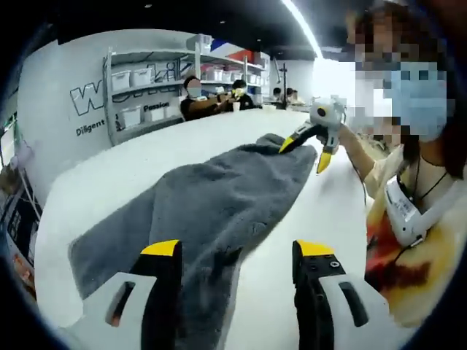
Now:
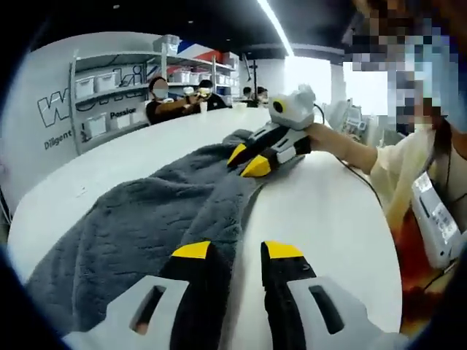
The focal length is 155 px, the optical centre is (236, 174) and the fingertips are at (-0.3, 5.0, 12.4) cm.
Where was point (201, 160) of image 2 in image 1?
[245, 154]
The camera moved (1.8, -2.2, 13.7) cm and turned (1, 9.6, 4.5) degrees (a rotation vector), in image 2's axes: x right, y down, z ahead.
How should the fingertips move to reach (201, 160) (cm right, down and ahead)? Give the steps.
Same point in image 1: (245, 154)
Lens distortion: too large to triangulate
Depth ≈ 30.7 cm
Right of the camera ≈ -7.0 cm
Down from the camera ≈ -3.0 cm
From the fingertips = (right, down, depth) − fingertips = (-7.0, -3.0, 30.7) − (-0.3, 5.0, 12.4) = (-6.7, -8.0, 18.3) cm
If I closed now, would that point be between the fingertips? no
